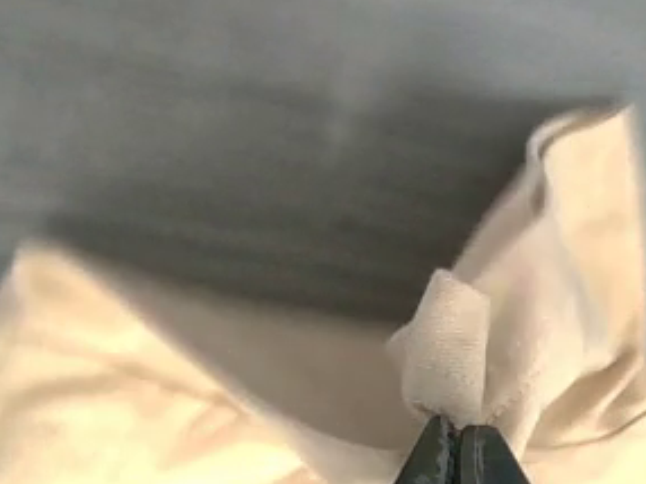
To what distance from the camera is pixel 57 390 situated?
24.5 cm

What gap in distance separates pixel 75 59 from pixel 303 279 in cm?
7.8

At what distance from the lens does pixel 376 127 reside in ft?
0.808

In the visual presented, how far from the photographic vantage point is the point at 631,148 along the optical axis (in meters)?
0.254

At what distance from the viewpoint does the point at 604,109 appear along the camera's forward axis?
0.836 feet

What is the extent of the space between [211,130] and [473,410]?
0.113 metres

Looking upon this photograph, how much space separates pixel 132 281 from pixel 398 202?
0.243 feet

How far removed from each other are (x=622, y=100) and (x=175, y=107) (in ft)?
0.412

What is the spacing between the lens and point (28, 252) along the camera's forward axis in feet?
0.772

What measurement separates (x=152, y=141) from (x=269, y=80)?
0.033 m

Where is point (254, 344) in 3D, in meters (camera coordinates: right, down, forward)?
(-0.018, 0.028, 0.246)

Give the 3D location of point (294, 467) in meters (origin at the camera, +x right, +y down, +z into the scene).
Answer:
(-0.008, 0.066, 0.260)

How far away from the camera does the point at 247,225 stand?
24.6 centimetres

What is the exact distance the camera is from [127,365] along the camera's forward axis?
24.4cm

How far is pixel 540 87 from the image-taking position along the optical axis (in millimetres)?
250

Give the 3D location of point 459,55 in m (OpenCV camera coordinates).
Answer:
(0.038, -0.051, 0.245)

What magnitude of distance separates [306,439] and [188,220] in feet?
0.215

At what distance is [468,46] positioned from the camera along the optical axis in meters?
0.245
